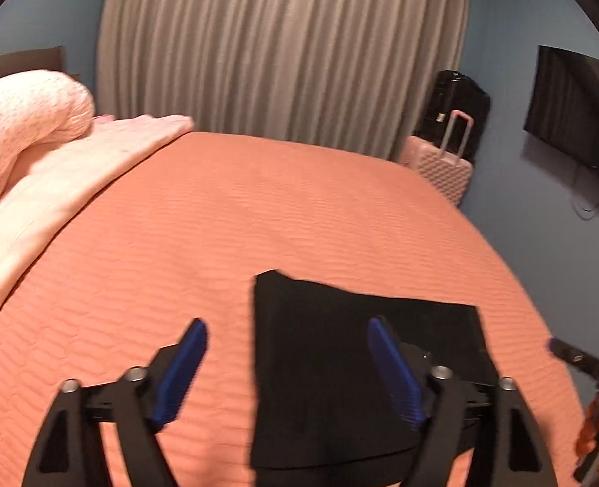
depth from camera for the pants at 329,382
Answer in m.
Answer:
0.262 meters
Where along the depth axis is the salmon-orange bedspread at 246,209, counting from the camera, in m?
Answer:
0.583 meters
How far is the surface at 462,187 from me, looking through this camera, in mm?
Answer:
1413 millimeters
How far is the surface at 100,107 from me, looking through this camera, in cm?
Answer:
125.9 centimeters
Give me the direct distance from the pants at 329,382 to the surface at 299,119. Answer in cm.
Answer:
155.5 centimeters
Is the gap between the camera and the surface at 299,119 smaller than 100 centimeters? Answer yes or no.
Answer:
no
